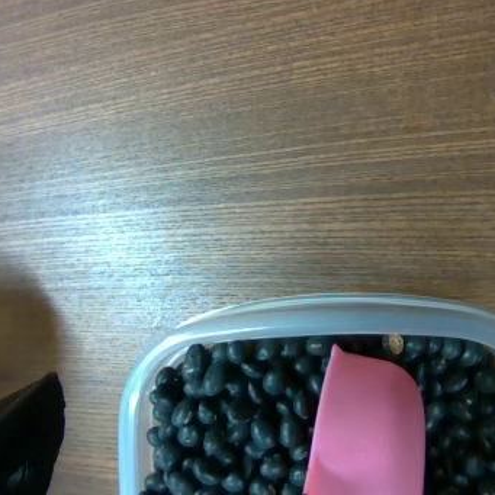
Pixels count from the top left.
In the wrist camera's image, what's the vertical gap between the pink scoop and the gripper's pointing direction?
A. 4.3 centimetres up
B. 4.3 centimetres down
B
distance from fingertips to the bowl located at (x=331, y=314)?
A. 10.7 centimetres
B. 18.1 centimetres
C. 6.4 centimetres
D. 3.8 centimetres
C
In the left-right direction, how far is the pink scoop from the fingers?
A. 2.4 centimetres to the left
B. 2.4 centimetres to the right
B
